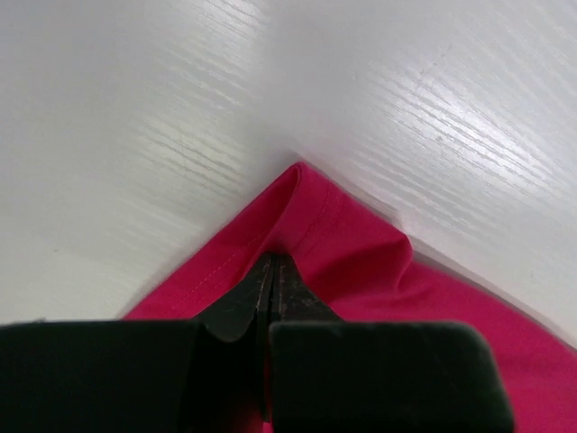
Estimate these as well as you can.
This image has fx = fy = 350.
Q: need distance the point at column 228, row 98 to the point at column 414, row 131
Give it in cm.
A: About 7.1 cm
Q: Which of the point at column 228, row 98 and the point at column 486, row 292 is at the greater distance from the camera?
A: The point at column 486, row 292
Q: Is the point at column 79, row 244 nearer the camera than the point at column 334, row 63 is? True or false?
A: False
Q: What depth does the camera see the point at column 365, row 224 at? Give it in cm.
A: About 14.6 cm
